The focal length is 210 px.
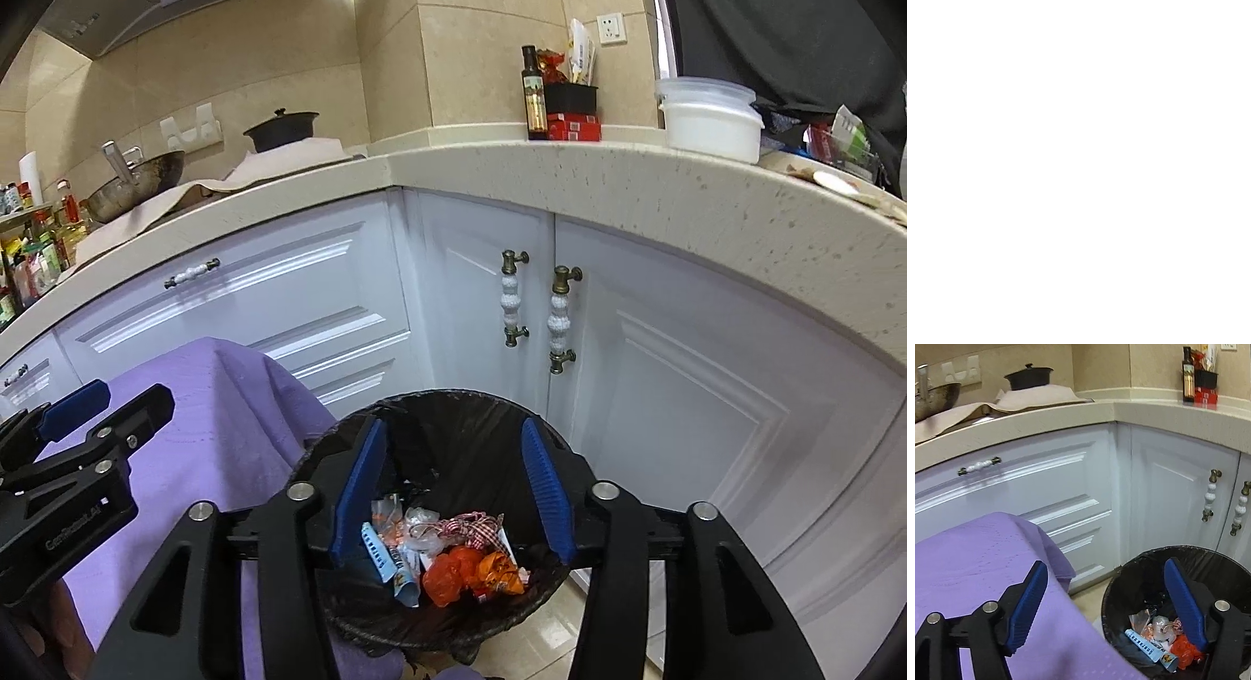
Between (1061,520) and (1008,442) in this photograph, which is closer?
(1008,442)

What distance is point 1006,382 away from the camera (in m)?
0.86

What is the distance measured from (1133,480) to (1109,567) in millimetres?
435

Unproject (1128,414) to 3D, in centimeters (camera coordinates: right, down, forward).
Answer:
(11.9, -26.8, 52.6)

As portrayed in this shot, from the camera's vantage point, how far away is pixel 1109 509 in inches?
29.95

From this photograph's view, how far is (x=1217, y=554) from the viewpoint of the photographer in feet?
1.10

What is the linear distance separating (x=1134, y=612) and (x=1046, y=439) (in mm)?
471

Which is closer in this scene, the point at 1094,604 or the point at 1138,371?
the point at 1138,371

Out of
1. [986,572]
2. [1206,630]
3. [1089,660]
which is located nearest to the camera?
[1206,630]

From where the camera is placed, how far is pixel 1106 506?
74.8 centimetres

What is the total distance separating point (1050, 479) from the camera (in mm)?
606

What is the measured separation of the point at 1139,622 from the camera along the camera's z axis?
35.5 centimetres

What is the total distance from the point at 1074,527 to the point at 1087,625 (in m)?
0.53

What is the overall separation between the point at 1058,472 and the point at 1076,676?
0.53 metres

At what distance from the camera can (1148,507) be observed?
2.043ft

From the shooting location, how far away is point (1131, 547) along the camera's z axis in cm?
79.5

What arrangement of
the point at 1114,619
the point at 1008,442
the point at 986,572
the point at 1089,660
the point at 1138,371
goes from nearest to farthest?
1. the point at 1089,660
2. the point at 986,572
3. the point at 1114,619
4. the point at 1008,442
5. the point at 1138,371

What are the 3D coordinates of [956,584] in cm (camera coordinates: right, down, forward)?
(-18.2, 10.1, 24.9)

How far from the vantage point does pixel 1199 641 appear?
0.186 ft

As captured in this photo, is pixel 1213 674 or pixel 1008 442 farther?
pixel 1008 442

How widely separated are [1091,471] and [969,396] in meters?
0.74

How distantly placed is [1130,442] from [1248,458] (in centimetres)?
36.4

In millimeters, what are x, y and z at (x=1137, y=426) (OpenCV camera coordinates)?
(148, -237, 540)
